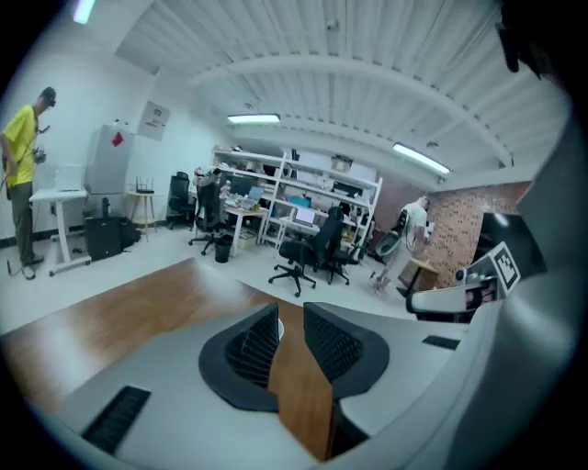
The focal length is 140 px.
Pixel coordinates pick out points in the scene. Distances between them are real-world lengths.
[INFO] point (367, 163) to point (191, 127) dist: 4.05 meters
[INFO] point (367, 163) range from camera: 2.96 meters
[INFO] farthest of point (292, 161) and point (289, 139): Point (289, 139)
